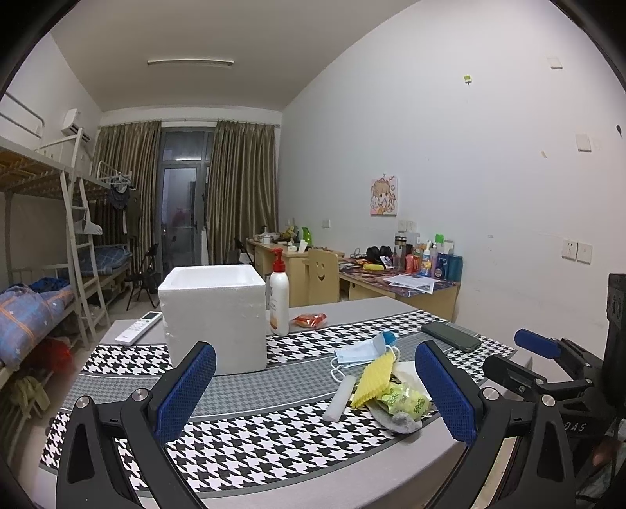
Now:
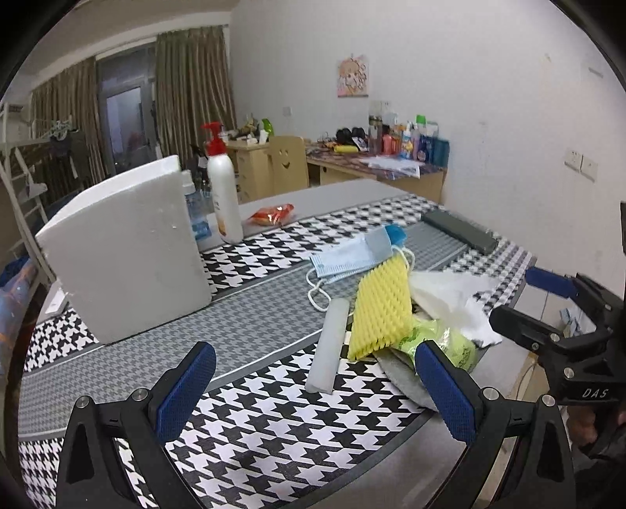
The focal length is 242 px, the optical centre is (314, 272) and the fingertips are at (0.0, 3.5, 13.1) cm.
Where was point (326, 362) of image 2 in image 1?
[337, 407]
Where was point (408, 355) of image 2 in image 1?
[386, 403]
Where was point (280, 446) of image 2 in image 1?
[303, 444]
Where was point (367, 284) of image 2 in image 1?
[369, 367]
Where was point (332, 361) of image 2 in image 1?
[340, 407]
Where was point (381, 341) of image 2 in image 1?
[370, 394]
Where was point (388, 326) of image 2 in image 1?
[375, 386]
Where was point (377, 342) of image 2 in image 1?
[368, 394]
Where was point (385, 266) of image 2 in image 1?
[381, 358]
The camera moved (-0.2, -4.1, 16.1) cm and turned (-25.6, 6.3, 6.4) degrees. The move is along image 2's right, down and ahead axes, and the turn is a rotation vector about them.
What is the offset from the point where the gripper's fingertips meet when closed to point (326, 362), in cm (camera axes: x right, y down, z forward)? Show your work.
Same point in image 1: (337, 407)
Lens distortion: too large to triangulate
Depth by eye ≈ 19.4 cm
Right of the camera ≈ 1.0 cm
Down from the camera ≈ 7.6 cm
Offset = (right, down, depth) − fingertips = (1.0, 7.6, 19.4) − (0.0, 3.5, 13.1) = (1.0, 4.1, 6.3) cm
Between the fingers? no
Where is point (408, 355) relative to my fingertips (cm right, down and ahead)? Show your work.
Same point in image 1: (386, 403)
Lens distortion: too large to triangulate
Depth by eye ≈ 17.4 cm
Right of the camera ≈ 7.5 cm
Down from the camera ≈ 6.6 cm
Offset = (right, down, depth) − fingertips = (7.5, 6.6, 17.4) − (0.0, 3.5, 13.1) = (7.5, 3.1, 4.3) cm
Between the fingers? no
